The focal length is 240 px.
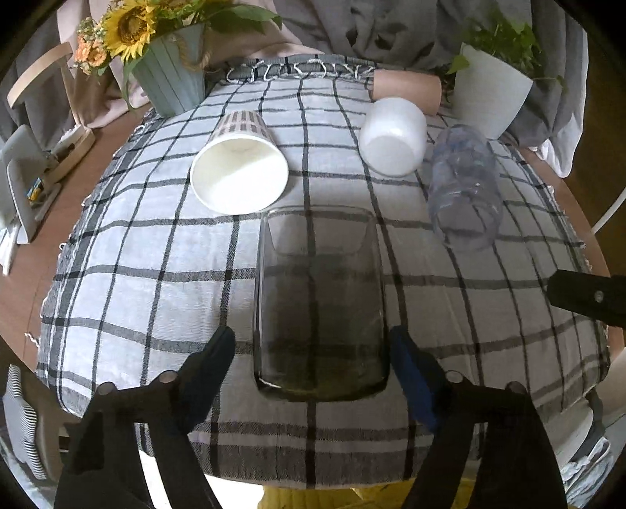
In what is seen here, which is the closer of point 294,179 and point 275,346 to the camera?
point 275,346

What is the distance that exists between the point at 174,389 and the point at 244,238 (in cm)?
13.6

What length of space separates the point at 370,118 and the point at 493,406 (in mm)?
230

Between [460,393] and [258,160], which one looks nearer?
[460,393]

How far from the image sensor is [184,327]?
14.8 centimetres

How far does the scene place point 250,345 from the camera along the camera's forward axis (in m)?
0.143

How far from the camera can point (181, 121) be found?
29.8 centimetres

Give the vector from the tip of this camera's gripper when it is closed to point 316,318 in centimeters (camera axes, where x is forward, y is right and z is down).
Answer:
(2.2, 0.4, -0.1)

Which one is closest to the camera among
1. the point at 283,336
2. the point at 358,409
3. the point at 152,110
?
the point at 358,409

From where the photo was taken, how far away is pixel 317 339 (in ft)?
0.477

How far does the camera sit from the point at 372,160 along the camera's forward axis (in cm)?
20.5

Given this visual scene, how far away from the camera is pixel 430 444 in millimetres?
107

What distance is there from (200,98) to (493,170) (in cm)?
45.6

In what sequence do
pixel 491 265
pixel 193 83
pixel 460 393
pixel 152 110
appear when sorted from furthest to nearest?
pixel 152 110
pixel 193 83
pixel 491 265
pixel 460 393

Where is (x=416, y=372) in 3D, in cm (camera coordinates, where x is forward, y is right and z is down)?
(7.8, 4.0, 4.0)

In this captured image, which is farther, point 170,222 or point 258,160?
point 170,222

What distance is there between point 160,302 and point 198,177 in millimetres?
98

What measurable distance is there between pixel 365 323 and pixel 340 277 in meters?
0.036

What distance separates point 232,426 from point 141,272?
5.57 inches

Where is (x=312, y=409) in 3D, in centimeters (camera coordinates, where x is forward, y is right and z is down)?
(12.5, 0.1, 8.5)

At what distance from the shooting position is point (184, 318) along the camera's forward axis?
0.151 m

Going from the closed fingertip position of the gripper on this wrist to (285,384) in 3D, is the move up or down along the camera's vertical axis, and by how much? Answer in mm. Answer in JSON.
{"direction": "down", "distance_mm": 36}

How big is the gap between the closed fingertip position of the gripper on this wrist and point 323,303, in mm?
30

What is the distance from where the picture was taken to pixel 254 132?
0.150 m

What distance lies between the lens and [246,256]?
0.175m

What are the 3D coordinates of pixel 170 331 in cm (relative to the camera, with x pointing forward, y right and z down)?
(14.6, -9.9, 4.6)

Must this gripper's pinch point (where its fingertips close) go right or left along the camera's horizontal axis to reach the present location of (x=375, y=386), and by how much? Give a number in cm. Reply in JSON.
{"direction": "right", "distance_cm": 4.0}
